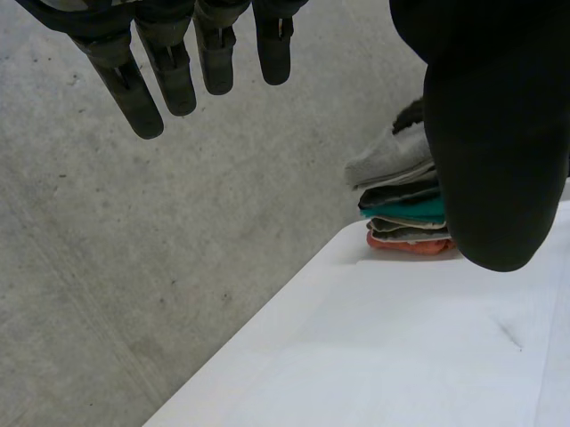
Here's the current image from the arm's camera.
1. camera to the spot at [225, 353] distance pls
The camera is 675 millimetres from the spot at [225, 353].
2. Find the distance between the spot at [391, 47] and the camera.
I'd estimate 1389 millimetres.
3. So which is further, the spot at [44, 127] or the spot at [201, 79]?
The spot at [201, 79] is the more distant one.
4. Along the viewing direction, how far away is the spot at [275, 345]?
It's about 605 millimetres away.
